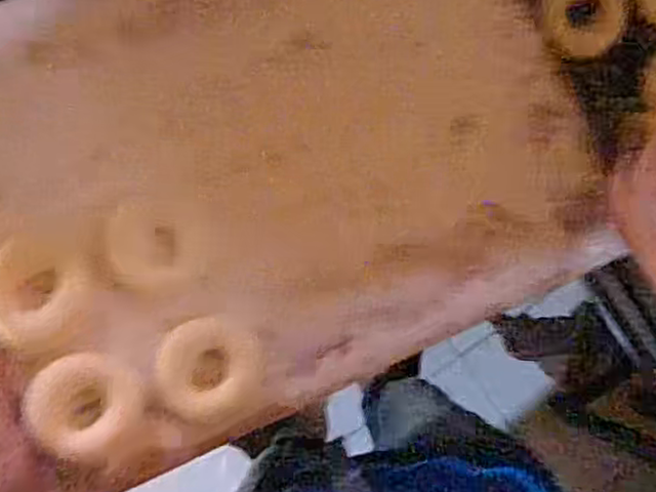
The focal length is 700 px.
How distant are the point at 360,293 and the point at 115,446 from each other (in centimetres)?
23.9

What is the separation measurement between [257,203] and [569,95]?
323 millimetres

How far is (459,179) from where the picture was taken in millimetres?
675

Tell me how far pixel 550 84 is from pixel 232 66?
31.0 centimetres

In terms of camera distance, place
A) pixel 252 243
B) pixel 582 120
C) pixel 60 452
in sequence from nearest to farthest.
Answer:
pixel 60 452
pixel 252 243
pixel 582 120

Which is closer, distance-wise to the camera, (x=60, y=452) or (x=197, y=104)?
(x=60, y=452)

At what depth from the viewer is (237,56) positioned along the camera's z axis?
639mm

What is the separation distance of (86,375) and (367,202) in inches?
11.30

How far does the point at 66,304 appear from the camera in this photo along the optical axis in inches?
22.24

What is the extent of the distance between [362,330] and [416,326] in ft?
0.160

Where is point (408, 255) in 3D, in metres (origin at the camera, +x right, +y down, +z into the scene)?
(0.072, 0.008, 0.642)

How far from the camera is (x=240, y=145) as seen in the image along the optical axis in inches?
24.80

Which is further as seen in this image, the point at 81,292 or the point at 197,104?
the point at 197,104

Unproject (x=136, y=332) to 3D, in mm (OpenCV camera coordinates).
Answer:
(-158, 70, 570)

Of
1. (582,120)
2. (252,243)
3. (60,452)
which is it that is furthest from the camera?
(582,120)

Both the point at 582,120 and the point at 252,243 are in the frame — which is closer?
the point at 252,243

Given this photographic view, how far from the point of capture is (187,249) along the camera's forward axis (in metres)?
0.592

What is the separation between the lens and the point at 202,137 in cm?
62.5

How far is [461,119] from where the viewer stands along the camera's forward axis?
676mm

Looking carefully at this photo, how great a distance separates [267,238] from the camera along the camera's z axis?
0.615m

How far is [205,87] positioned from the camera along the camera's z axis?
632 millimetres

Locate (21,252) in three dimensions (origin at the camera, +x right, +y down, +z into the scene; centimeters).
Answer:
(-24.8, 0.4, 55.5)

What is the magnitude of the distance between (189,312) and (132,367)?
2.47 inches
